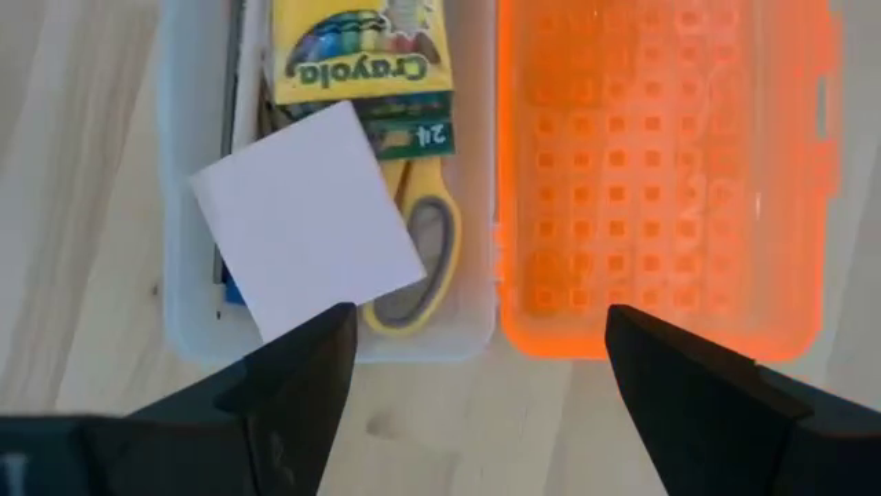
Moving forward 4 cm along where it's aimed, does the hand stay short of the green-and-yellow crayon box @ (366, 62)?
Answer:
Yes
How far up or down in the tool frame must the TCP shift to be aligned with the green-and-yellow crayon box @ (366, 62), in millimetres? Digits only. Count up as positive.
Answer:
62
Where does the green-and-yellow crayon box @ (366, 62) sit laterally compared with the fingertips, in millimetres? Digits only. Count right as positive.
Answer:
-38
